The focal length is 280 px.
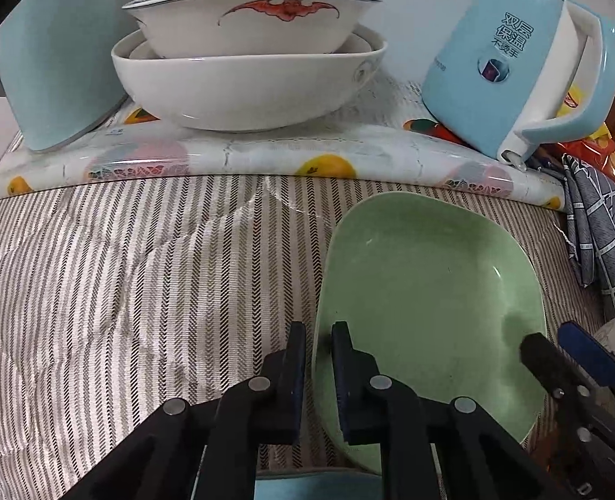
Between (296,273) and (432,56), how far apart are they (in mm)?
321

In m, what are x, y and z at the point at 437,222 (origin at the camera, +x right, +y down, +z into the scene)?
(0.078, -0.017, 0.152)

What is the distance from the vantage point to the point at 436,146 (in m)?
0.181

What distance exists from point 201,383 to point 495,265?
0.187 metres

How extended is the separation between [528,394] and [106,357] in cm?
23.3

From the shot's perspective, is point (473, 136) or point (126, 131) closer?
point (126, 131)

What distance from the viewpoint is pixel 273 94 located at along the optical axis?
0.399 feet

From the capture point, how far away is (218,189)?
16.0 cm

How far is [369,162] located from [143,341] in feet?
0.540

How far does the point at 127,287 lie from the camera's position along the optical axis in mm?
126

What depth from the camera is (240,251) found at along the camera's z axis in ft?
0.474

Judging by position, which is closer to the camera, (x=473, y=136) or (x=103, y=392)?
(x=103, y=392)

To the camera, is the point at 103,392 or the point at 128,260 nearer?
the point at 103,392

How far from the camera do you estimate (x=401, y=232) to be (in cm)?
15.3

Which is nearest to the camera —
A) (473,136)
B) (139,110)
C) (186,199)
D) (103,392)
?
(103,392)

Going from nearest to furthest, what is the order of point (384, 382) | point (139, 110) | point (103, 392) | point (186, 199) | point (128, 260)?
point (384, 382)
point (103, 392)
point (128, 260)
point (186, 199)
point (139, 110)

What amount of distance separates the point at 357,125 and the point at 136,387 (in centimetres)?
22.1

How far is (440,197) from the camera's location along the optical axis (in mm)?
187

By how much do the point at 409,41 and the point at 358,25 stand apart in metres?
0.124

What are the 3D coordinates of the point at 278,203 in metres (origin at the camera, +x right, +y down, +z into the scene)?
(-0.017, -0.028, 0.162)

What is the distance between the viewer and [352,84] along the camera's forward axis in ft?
0.445

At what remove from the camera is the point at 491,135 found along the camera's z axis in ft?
0.639

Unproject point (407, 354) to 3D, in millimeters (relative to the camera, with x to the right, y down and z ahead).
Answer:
(53, 55, 131)
